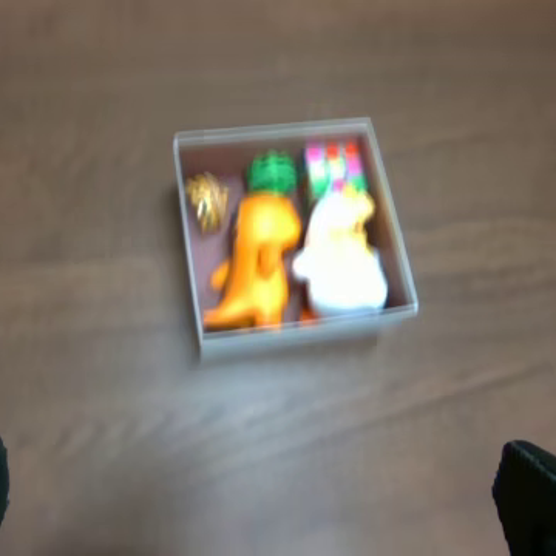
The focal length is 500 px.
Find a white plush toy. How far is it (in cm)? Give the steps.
Pixel: (337, 263)
Edge pixels: (325, 195), (346, 314)
Apparent size = sqrt((346 - 325)^2 + (314 - 195)^2) = 121 px
Actual size: about 11.4 cm
Depth = focal length * actual size / apparent size = 500 * 11.4 / 121 = 47.1 cm
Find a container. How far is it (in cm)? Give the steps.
Pixel: (216, 152)
Edge pixels: (186, 246), (396, 220)
Apparent size = sqrt((396 - 186)^2 + (246 - 220)^2) = 212 px
Actual size: about 21.1 cm
Depth = focal length * actual size / apparent size = 500 * 21.1 / 212 = 49.8 cm
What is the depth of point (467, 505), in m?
0.474
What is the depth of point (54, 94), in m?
0.559
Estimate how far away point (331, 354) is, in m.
0.504
